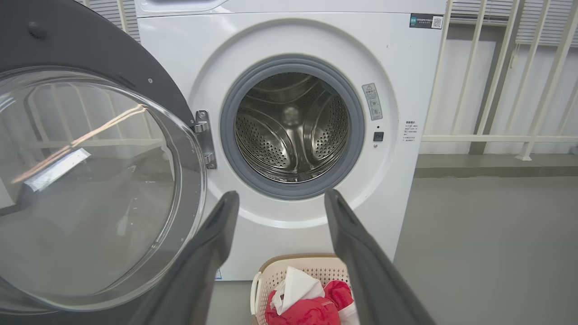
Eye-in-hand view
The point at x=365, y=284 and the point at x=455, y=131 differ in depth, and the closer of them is the point at x=365, y=284.
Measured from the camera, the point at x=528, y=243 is 83.4 centimeters away.
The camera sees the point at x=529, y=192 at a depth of 119.8 centimeters.
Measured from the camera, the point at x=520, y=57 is 134.7 centimeters away.
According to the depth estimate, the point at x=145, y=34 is 41.9 centimeters from the camera.
